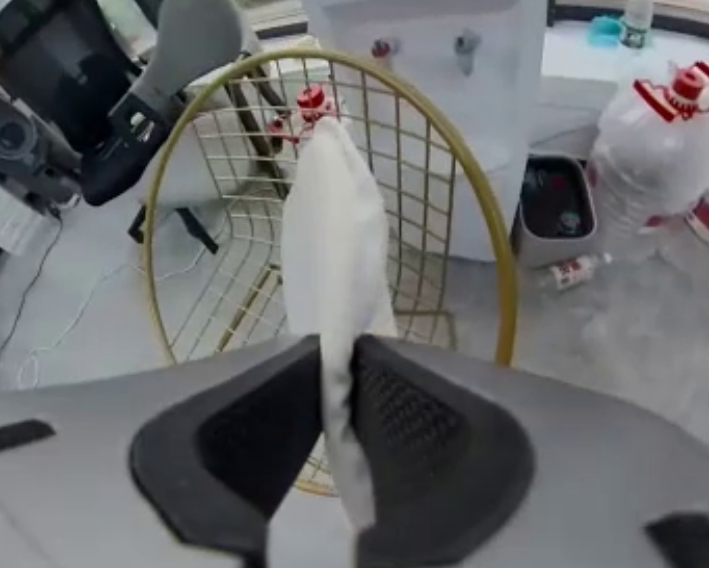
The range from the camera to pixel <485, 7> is 23.5 centimetres.
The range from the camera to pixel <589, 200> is 65.7 centimetres.
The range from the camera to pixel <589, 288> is 76.7 centimetres.
